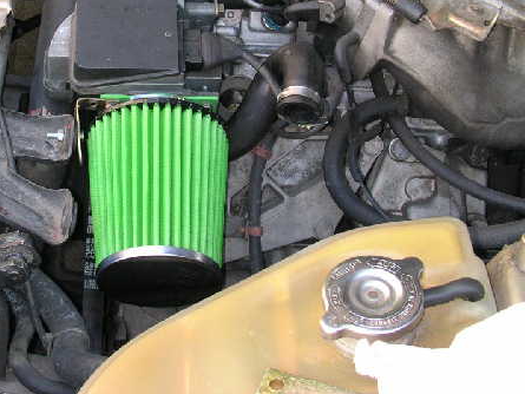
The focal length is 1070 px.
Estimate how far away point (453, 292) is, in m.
0.723
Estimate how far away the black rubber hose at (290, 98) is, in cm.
104.0
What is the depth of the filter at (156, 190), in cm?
94.3
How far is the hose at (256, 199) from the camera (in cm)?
106.0
